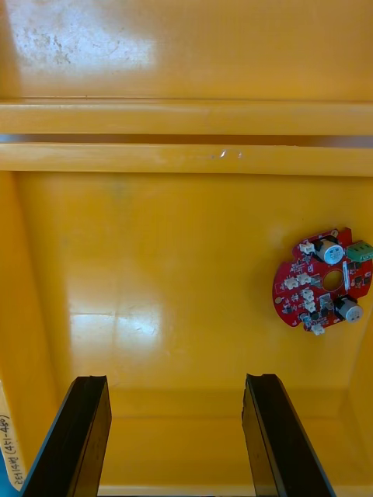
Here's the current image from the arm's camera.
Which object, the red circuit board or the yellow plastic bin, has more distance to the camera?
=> red circuit board
